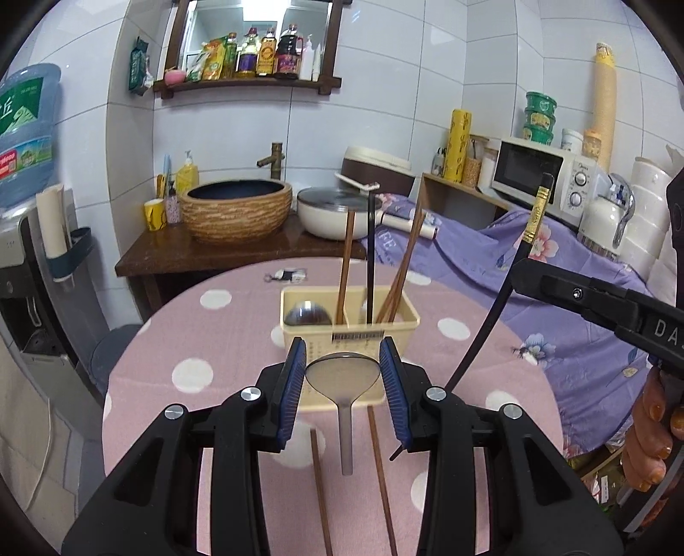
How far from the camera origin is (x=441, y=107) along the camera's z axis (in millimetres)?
1092

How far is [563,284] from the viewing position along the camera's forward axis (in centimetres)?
9.1

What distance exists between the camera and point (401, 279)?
30.8 centimetres

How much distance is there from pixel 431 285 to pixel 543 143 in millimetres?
803

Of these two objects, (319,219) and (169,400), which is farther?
(319,219)

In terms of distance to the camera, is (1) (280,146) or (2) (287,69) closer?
(2) (287,69)

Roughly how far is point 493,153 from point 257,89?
1.035 meters

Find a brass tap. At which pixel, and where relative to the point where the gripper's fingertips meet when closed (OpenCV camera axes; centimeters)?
(274,159), offset (-26.0, -48.2, 78.9)

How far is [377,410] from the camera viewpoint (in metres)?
0.330

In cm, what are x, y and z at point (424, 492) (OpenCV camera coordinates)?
(9.7, 25.4, 22.0)

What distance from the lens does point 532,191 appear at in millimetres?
763

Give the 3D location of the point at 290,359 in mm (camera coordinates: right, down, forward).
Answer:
(-21, 34, 102)

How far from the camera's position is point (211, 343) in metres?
0.401

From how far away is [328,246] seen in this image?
79.2 cm

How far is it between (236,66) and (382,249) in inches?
35.24

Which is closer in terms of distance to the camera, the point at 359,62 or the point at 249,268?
the point at 249,268

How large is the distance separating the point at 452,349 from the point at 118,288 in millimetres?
987

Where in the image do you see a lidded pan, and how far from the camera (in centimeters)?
[331,212], 74.5 centimeters

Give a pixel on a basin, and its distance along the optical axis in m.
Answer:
[236,210], 0.660 m

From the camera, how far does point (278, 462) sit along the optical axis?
0.247 metres
